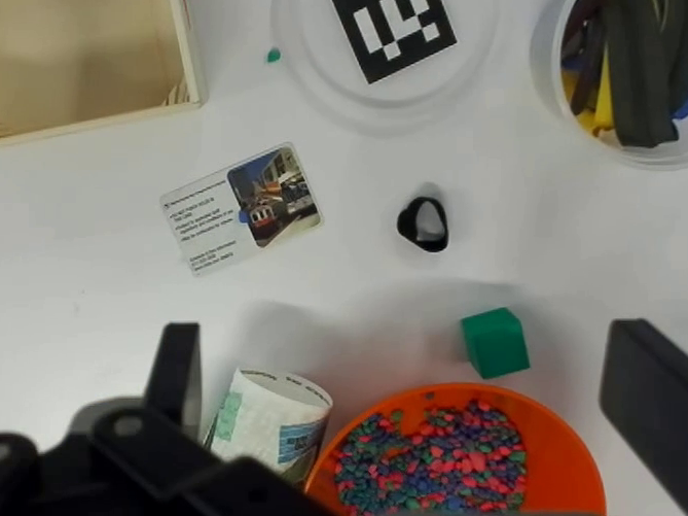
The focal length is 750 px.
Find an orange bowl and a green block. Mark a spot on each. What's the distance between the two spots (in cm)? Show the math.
Orange bowl: pixel (563, 482), depth ≈ 46.4 cm
Green block: pixel (494, 333), depth ≈ 45.1 cm
Offset in the image plane ≈ 10.4 cm
Depth offset = 46.4 − 45.1 = 1.3 cm
Straight-line distance = √(offset in the image plane² + depth offset²) = √(10.4² + 1.3²) = 10.5 cm
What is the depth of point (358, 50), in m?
0.429
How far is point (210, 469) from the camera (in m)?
0.099
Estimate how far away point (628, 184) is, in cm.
44.6
